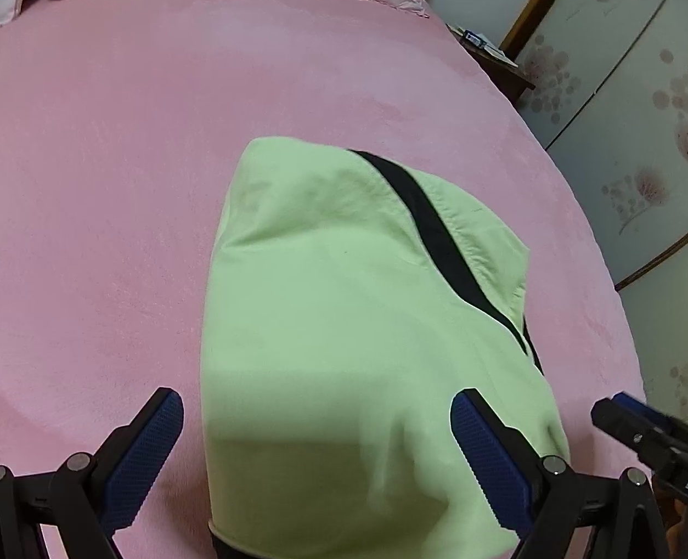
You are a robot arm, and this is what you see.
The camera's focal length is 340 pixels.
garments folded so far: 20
Say the depth of the folded green garment at x=347, y=343. I need it in inches. Answer: around 6.7 inches
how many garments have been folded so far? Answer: 20 garments
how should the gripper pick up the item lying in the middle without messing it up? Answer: pinch it gently through all the layers at an edge and lift slowly so it doesn't unfold.
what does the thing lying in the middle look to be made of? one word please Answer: fabric
Is the pink bed at x=68, y=200 nearer to the camera than the surface at x=334, y=81, or the other way round? Answer: the pink bed at x=68, y=200
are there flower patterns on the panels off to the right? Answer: yes, there are
